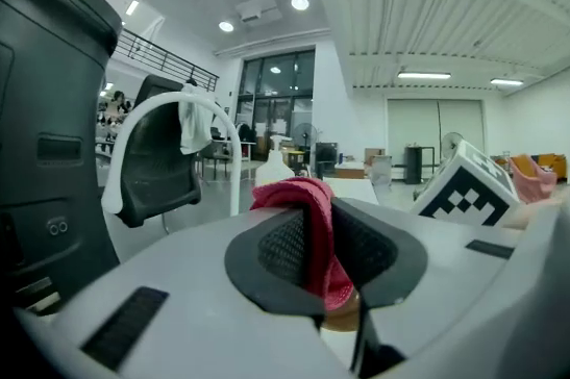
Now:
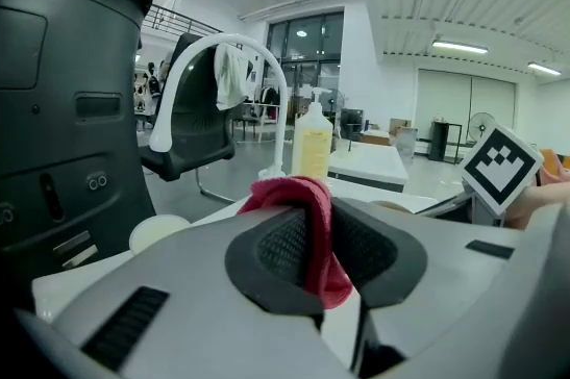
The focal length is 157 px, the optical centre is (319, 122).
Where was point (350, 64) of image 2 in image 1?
[322, 98]
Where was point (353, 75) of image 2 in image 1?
[326, 109]
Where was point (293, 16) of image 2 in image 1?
[267, 53]
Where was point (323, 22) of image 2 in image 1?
[296, 59]
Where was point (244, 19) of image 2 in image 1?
[219, 55]
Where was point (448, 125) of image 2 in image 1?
[421, 149]
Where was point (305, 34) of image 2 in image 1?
[279, 71]
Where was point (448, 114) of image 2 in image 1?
[420, 138]
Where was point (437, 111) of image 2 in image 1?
[408, 137]
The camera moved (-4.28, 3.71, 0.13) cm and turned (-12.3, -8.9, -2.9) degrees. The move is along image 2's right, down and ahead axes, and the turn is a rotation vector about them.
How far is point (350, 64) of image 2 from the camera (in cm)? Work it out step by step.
Match in image 1: (322, 98)
Lens distortion: small
With the camera's turn undone = (322, 98) rotated by (12.3, 8.9, 2.9) degrees = (350, 62)
Disparity in y = 62 - 64 = -2 px, too small to triangulate
Depth by eye ≈ 484.9 cm
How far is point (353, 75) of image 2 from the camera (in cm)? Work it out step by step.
Match in image 1: (326, 109)
Lens distortion: small
With the camera's turn undone = (326, 109) rotated by (12.3, 8.9, 2.9) degrees = (353, 74)
Disparity in y = 74 - 75 = -1 px, too small to triangulate
Depth by eye ≈ 484.3 cm
